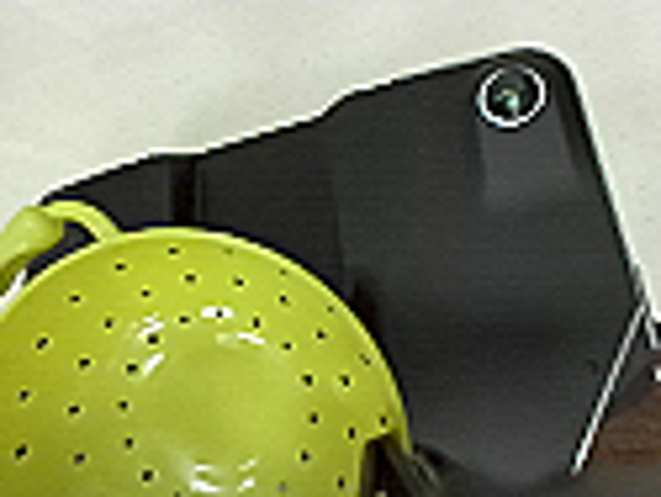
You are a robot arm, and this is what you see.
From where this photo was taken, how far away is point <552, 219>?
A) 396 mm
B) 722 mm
A
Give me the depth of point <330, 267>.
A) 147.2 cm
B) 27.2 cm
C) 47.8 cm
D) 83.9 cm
C
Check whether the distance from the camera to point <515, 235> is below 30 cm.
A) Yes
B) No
B
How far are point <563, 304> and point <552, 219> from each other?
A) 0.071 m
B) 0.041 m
A
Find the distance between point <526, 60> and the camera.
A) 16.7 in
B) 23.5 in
A
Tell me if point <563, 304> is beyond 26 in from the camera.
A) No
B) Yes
A
